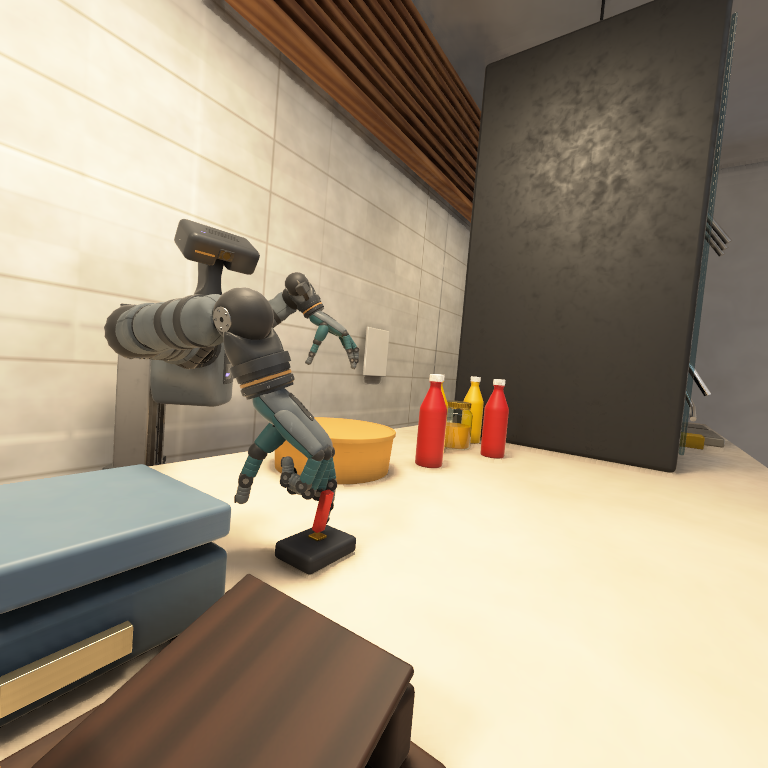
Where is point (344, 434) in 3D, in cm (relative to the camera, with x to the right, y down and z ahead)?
(-7.8, 10.0, 77.1)

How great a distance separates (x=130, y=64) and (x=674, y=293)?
165.5 centimetres

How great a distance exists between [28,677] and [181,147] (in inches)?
56.42

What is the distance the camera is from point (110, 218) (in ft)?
3.60

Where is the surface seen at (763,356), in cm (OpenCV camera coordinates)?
(319.4, -23.1, 326.7)

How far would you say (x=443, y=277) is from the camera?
2.76m

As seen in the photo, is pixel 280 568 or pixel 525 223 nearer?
pixel 280 568

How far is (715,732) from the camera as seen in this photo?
0.871 feet

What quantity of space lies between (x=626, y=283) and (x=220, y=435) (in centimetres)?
143.7

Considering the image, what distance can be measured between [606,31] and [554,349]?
0.96m

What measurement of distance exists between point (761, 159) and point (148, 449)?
190.81 inches

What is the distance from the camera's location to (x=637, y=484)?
0.93 m

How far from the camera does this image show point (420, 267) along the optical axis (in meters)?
2.49

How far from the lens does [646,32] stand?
3.656 feet

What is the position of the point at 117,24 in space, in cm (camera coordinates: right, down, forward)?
(-73.2, -98.7, 106.6)

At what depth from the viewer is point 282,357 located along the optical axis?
42.0 centimetres

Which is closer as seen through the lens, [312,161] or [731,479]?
[731,479]

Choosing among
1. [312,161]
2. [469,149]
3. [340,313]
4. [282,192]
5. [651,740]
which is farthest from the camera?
[469,149]

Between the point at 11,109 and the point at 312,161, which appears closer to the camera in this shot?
the point at 11,109

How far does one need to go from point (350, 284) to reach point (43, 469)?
1.39m

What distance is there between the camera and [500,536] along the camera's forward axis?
1.835ft

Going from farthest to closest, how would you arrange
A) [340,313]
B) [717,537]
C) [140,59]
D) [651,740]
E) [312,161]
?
[340,313]
[312,161]
[140,59]
[717,537]
[651,740]

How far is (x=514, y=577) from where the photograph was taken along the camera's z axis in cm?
44.8
